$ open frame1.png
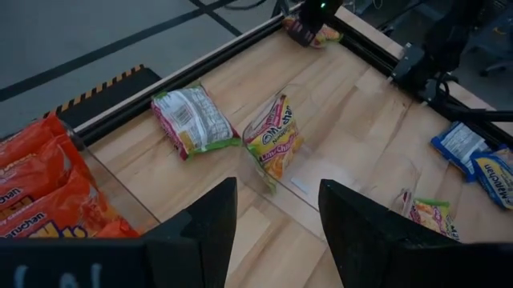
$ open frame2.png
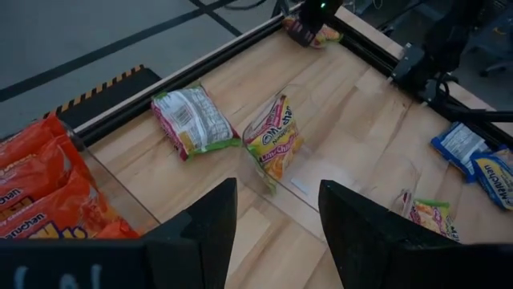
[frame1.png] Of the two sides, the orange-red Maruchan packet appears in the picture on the left.
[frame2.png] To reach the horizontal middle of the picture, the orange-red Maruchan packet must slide right.
